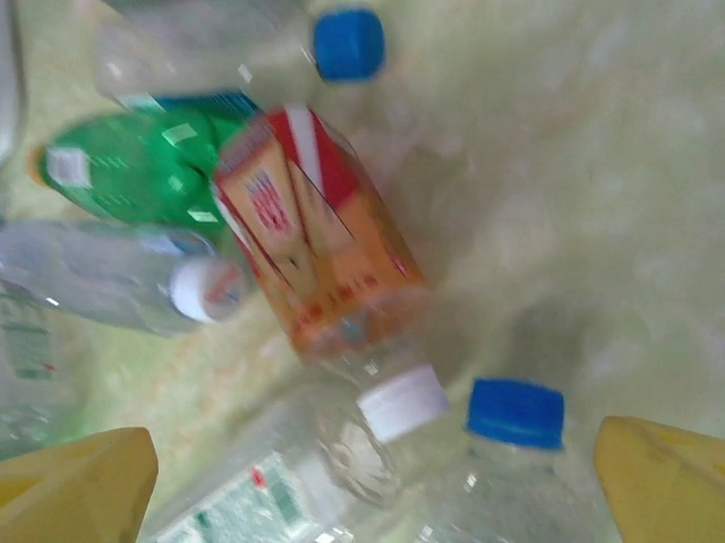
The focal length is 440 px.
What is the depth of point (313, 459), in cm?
15.2
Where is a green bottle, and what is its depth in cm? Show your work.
Location: (131, 166)
Opposite edges: (122, 221), (145, 111)
Size in pixels = √((145 − 122)² + (221 − 111)²) = 112 px
Real size ≈ 5.7 cm
Depth = focal length × real size ÷ size in pixels = 440 × 5.7 ÷ 112 = 22.4 cm
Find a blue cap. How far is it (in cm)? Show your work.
Location: (519, 413)
Opposite edges: (469, 407), (563, 418)
Size in pixels = √((563 − 469)² + (418 − 407)²) = 95 px
Real size ≈ 2.9 cm
Depth = focal length × real size ÷ size in pixels = 440 × 2.9 ÷ 95 = 13.4 cm
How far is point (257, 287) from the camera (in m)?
0.236
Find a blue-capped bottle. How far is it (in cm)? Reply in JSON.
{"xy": [504, 492], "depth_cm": 16.7}
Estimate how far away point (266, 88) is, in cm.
20.2
